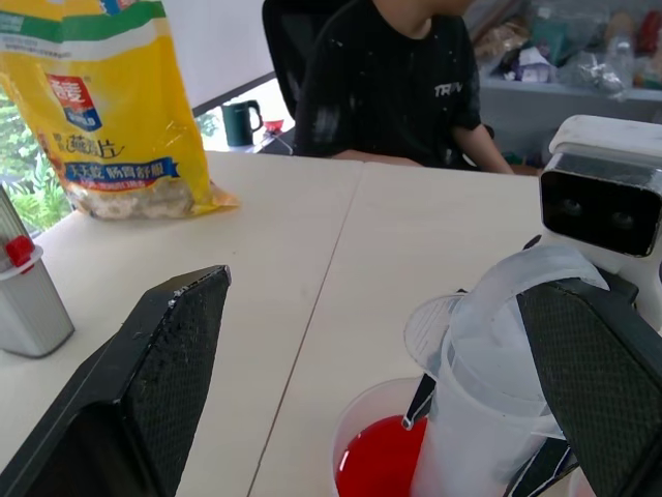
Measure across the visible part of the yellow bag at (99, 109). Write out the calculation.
Real span ≈ 17.8 cm
Edge pixels: (34, 134), (180, 79)
Span in pixels = √((180 − 34)² + (134 − 79)²) = 156 px
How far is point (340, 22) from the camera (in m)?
0.820
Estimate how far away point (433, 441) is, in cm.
16.0
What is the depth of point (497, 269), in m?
0.110
